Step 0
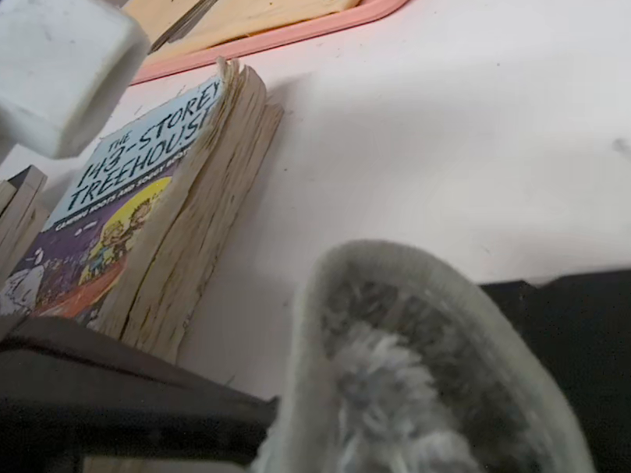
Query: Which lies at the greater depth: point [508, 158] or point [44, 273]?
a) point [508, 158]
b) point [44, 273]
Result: b
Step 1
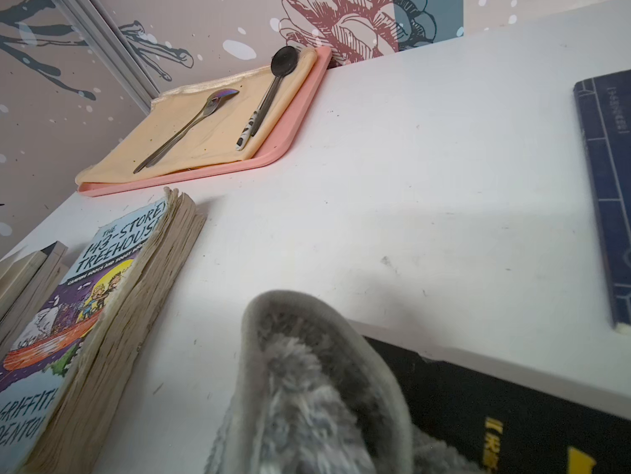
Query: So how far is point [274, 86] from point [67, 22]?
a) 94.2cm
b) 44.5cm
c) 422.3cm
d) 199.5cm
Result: b
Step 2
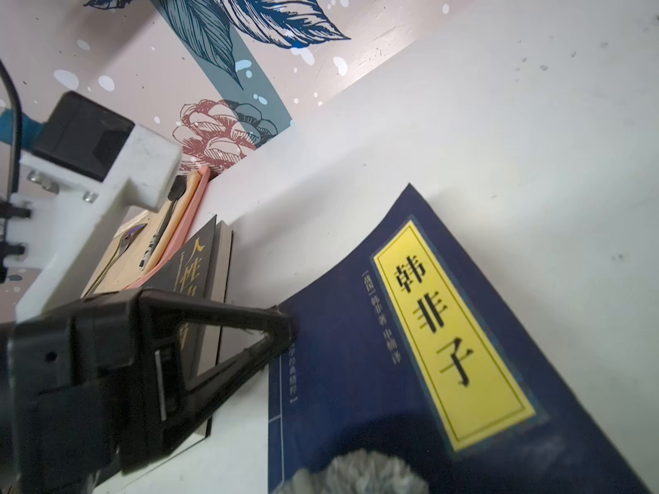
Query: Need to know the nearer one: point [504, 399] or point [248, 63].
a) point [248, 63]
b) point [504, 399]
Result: b
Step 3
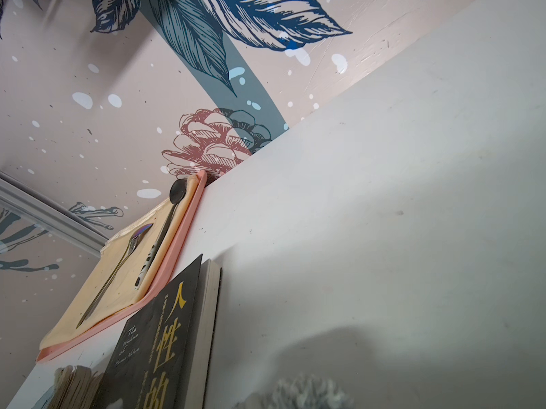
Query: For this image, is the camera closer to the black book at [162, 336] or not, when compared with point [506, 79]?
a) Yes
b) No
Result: b
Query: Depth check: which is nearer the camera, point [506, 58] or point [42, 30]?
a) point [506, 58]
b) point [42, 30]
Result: a
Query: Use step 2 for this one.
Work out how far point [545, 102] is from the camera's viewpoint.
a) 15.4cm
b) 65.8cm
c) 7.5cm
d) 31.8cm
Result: a
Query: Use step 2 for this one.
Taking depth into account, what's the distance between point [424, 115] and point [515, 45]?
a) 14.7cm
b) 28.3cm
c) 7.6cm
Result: c
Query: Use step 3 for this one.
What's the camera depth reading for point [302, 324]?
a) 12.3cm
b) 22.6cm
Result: a
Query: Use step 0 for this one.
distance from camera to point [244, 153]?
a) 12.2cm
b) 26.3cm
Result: b
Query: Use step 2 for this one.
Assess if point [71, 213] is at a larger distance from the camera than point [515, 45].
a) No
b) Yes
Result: a
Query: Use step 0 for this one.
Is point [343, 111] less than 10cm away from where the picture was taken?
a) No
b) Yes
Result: a
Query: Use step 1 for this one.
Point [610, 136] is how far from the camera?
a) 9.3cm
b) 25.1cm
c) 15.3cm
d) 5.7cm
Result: c
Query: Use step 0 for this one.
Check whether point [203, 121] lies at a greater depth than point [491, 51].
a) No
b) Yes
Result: b
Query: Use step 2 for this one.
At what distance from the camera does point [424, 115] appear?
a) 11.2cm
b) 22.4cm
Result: b
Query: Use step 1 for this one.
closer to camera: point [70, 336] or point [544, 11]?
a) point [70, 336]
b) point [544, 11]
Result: a
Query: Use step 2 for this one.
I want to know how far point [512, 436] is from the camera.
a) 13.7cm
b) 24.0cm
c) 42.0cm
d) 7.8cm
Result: d
